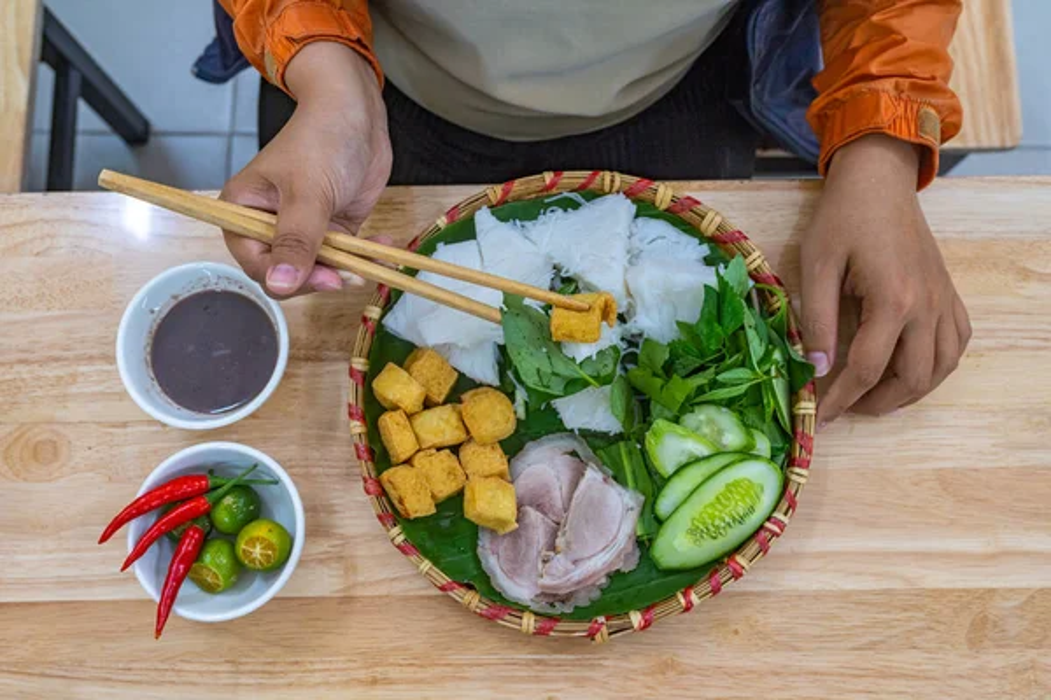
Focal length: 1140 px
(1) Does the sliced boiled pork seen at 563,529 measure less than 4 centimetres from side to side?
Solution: no
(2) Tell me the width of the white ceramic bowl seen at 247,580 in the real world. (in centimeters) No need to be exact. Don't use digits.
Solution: ten centimetres
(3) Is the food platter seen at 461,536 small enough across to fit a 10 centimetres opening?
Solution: no
